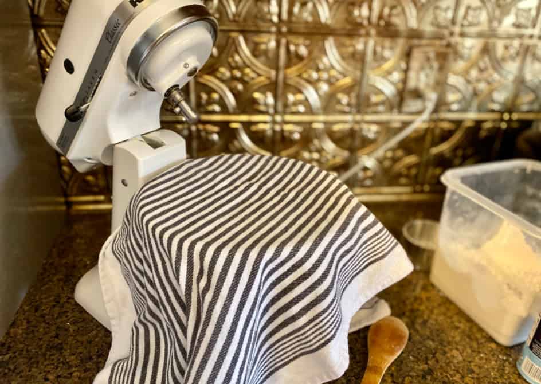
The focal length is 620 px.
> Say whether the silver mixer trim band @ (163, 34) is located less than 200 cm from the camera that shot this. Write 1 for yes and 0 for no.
1
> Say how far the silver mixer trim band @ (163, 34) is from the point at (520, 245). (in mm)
557
